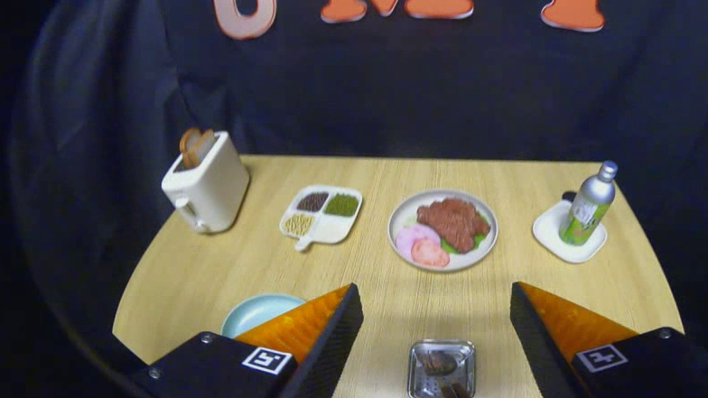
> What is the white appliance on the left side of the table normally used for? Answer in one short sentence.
It is normally used for toasting bread.
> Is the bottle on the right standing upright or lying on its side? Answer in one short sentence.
The bottle is standing upright.
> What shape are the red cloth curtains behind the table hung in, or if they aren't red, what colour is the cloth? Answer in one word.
Black
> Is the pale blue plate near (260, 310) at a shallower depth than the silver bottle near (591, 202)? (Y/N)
N
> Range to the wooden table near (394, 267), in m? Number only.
0.490
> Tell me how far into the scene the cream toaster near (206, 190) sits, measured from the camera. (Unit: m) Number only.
0.554
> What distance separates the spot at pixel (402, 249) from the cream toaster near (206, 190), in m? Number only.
0.405
